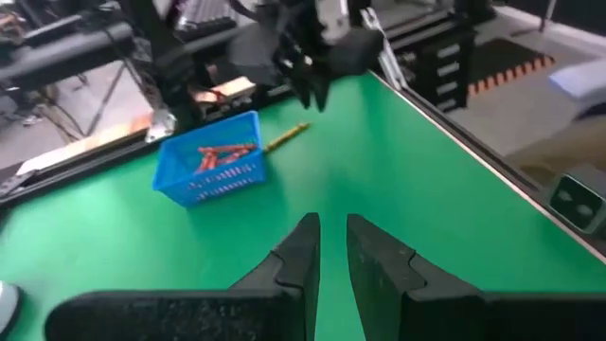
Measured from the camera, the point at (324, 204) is 0.377 m away.
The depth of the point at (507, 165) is 0.348 m.
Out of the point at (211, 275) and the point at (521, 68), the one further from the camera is the point at (521, 68).
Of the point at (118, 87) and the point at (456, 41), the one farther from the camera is the point at (118, 87).
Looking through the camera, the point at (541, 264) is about 0.264 m away.
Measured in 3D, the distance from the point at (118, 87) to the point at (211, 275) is 3.764 m.
